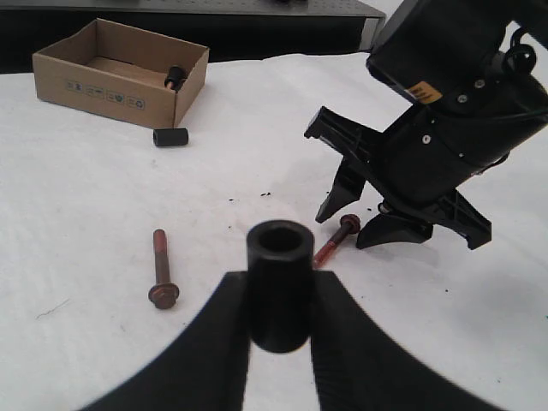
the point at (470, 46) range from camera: 224 millimetres.
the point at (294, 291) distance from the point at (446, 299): 276 millimetres.
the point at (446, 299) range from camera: 340 millimetres.
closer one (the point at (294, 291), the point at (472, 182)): The point at (294, 291).
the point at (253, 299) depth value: 109 millimetres.
